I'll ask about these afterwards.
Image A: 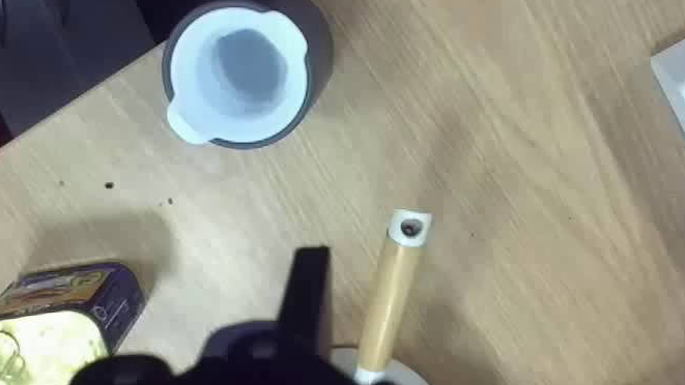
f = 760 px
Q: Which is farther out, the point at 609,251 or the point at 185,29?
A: The point at 609,251
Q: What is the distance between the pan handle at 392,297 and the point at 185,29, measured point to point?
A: 20.1 cm
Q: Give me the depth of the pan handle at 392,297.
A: 47.0 cm
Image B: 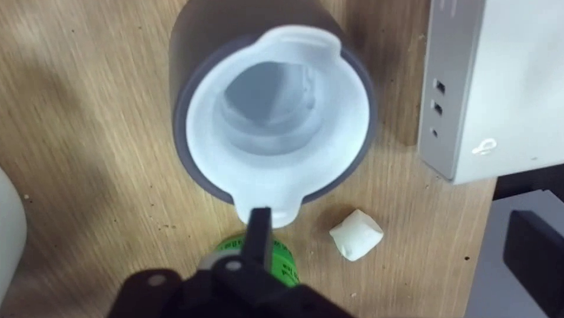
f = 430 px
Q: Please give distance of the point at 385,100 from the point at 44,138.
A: 20.4 cm
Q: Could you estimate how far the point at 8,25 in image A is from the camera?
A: 89.1 cm
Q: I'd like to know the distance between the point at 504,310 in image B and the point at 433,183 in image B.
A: 106.3 cm
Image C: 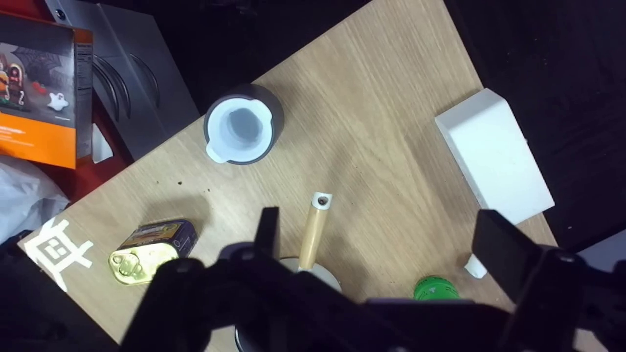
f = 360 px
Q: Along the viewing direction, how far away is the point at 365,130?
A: 51.4 cm
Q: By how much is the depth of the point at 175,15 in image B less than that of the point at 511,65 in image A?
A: 27.6 cm
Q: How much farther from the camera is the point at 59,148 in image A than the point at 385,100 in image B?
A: 28.1 cm
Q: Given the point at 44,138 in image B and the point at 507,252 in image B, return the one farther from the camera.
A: The point at 44,138 in image B
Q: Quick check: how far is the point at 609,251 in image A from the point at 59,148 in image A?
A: 40.3 cm
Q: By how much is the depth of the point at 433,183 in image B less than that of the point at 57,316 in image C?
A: 150.6 cm
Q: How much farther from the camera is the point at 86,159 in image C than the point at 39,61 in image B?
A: 49.9 cm
